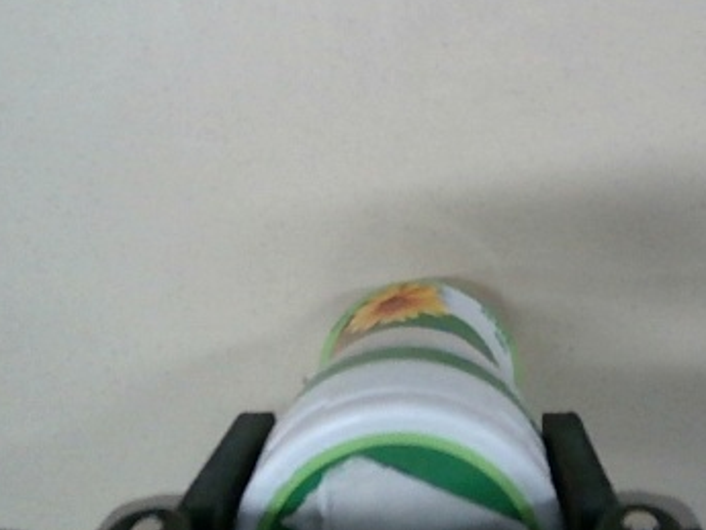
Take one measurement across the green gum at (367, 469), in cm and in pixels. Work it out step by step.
Physical size ≈ 4.6 cm
Opposite edges: (252, 469), (549, 469)
Size in pixels = 549 - 252 = 297 px
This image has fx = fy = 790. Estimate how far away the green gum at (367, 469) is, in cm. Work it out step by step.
Distance from the camera = focal length × physical size / size in pixels = 790 × 4.6 / 297 = 12.2 cm
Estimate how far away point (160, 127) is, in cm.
20.9
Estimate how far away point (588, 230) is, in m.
0.21
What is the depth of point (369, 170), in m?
0.21
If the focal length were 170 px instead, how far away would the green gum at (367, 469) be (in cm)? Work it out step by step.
Distance from the camera = focal length × physical size / size in pixels = 170 × 4.6 / 297 = 2.6 cm
